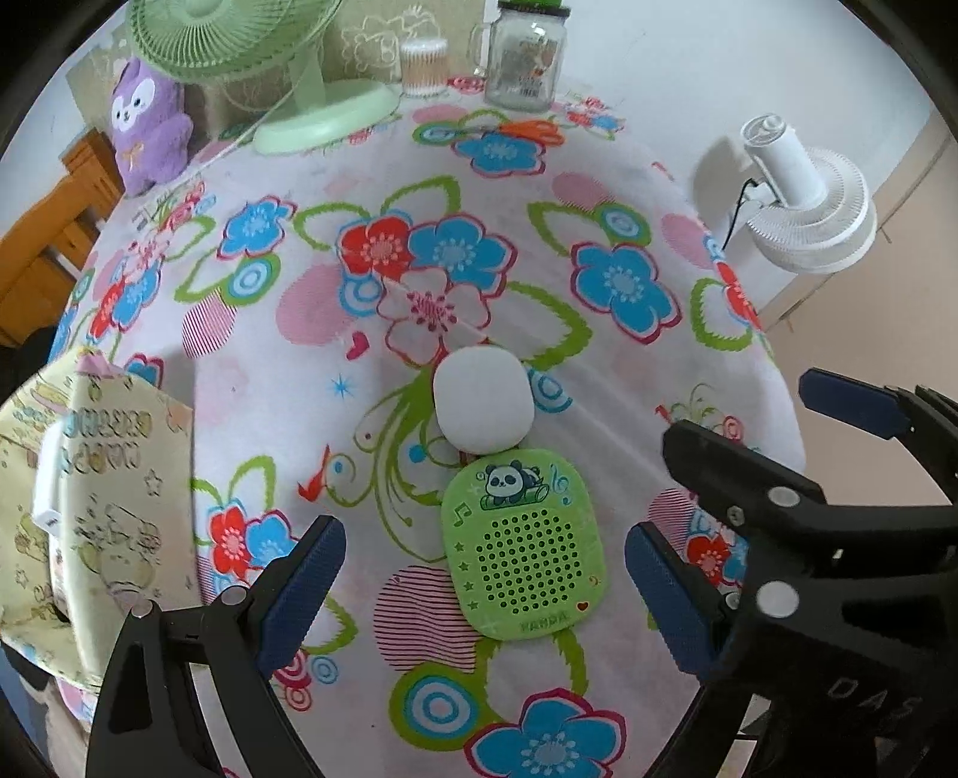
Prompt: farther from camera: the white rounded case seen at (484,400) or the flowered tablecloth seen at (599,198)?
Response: the flowered tablecloth

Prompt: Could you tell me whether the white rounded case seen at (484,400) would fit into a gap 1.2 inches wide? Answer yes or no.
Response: no

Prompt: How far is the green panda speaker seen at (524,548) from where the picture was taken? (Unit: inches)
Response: 6.4 inches

